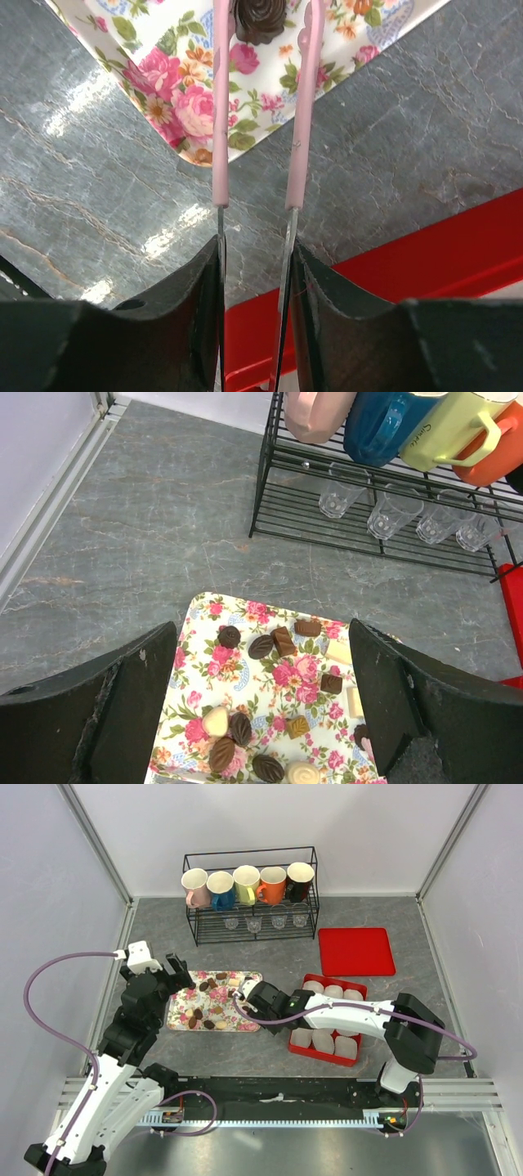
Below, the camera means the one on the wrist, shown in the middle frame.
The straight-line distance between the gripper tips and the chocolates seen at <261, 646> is 25.8 cm.
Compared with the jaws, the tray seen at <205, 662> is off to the left.
